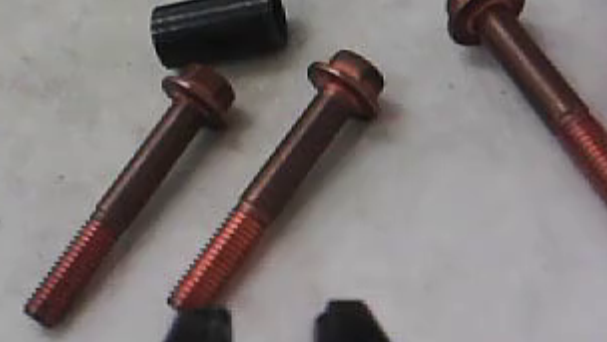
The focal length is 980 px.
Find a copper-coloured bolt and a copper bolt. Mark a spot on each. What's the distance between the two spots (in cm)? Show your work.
Copper-coloured bolt: at (484, 7), depth ≈ 21.5 cm
Copper bolt: at (200, 95), depth ≈ 22.2 cm
Gap across the image ≈ 6.6 cm
Depth gap = 22.2 - 21.5 = 0.7 cm
Distance = √(gap across the image² + depth gap²) = √(6.6² + 0.7²) = 6.6 cm
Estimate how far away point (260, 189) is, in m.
0.209
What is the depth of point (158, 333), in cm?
21.0
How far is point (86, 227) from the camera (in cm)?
21.9
